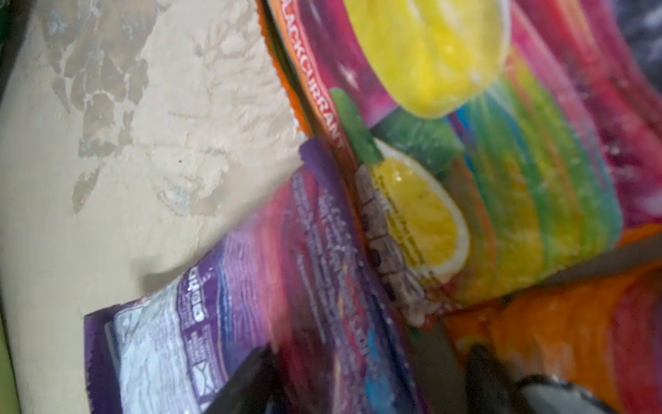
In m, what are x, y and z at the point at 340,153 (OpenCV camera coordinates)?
(0.003, -0.013, 0.089)

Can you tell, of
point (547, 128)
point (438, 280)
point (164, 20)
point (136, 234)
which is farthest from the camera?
point (136, 234)

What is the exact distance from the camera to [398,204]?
76 millimetres

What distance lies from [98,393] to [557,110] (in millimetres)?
175

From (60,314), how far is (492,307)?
0.239m

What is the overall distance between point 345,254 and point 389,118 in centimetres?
2.8

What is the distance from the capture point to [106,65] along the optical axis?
0.182 meters

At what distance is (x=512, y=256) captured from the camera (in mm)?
69

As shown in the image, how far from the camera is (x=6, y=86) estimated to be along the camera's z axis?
24.4 centimetres

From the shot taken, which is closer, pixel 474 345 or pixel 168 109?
pixel 474 345

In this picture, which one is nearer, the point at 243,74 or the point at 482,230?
the point at 482,230

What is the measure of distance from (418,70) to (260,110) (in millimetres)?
79

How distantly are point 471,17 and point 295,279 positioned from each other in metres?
0.064

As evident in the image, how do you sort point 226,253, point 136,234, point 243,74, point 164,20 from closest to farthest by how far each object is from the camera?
point 226,253, point 243,74, point 164,20, point 136,234

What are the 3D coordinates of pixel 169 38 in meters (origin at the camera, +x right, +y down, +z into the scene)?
(-0.069, -0.069, 0.156)

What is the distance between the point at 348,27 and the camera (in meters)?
0.073

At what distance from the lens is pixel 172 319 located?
125mm

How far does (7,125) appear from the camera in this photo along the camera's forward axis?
0.247 meters

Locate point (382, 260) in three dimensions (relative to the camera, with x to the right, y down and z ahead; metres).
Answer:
(0.012, 0.012, 0.084)

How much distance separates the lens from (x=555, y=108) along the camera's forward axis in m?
0.055

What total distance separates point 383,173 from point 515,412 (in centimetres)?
5.2

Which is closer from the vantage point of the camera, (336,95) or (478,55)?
(478,55)

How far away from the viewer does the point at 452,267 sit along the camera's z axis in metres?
0.074
